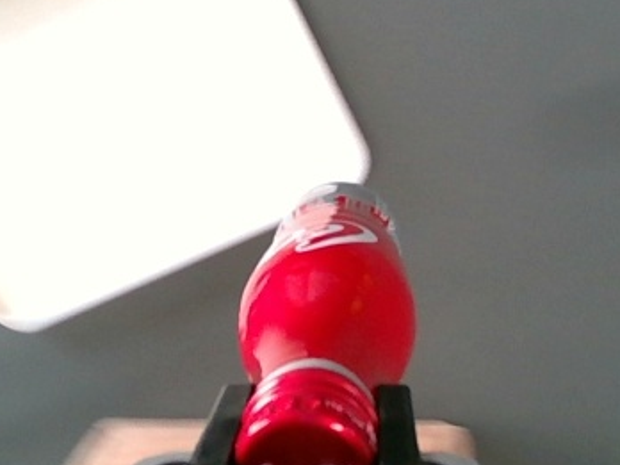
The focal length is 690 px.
In this image, which is closer: the small red coke bottle or point (54, 177)? Answer in JSON. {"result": "small red coke bottle"}
